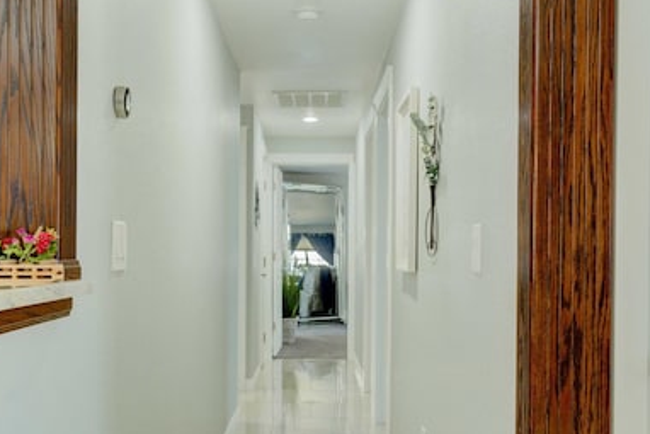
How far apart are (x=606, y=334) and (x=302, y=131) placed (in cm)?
565

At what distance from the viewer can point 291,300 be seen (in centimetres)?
907

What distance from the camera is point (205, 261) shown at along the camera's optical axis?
312 cm

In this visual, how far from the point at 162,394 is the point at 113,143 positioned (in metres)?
0.92

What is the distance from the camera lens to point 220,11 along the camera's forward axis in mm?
3451

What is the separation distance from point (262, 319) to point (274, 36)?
120 inches

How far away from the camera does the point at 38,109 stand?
1.33 metres

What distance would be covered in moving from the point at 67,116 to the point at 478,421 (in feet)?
4.02

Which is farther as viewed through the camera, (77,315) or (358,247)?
(358,247)

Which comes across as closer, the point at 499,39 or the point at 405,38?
the point at 499,39

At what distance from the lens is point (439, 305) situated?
228cm

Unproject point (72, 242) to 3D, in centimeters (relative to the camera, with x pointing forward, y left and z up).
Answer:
(138, 52, -5)

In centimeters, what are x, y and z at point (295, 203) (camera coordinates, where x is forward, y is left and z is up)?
(1137, 51, 22)

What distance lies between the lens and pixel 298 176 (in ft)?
32.8

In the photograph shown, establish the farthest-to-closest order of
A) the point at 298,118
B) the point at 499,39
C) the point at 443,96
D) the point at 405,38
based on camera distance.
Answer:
the point at 298,118 → the point at 405,38 → the point at 443,96 → the point at 499,39

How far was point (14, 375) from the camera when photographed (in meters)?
1.10

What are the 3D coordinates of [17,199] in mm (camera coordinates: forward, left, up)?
(1328, 612, 33)

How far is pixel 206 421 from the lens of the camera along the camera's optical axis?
3.14 m

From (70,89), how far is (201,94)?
1.70m

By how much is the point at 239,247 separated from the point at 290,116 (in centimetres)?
170

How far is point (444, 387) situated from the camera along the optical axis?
2.16 meters

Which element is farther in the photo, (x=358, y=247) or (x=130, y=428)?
(x=358, y=247)

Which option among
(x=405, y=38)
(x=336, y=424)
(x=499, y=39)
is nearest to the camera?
(x=499, y=39)
